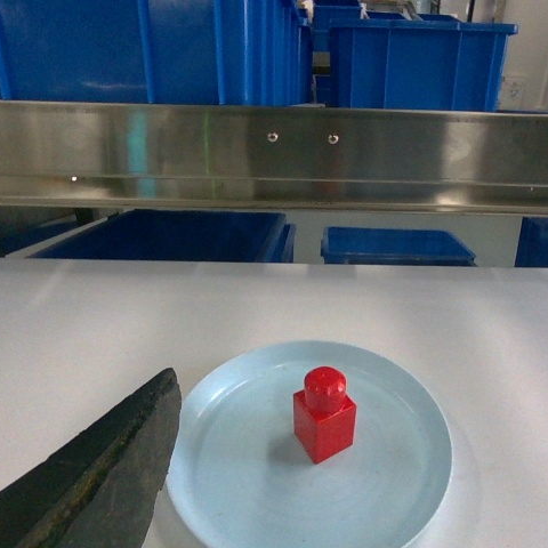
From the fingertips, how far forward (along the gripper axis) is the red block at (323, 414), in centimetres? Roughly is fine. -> The red block at (323, 414) is 13 cm ahead.
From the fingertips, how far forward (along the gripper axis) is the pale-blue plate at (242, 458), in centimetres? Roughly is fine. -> The pale-blue plate at (242, 458) is 12 cm ahead.
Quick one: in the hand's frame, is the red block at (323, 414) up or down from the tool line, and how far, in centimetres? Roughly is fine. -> The gripper's vertical error to the red block at (323, 414), expressed in its own frame, is 14 cm down.
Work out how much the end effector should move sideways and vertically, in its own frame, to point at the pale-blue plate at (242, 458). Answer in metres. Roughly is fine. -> Go 0.07 m to the left and 0.17 m down.
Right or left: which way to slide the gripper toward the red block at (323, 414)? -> Left for the red block at (323, 414).
